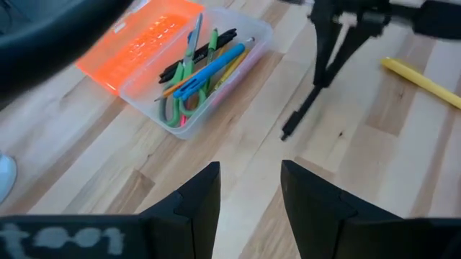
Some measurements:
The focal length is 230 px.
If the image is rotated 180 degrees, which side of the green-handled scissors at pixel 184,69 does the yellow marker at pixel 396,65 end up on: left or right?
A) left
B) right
A) left

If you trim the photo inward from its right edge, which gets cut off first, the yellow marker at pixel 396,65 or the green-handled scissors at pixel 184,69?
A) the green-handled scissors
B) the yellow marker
B) the yellow marker

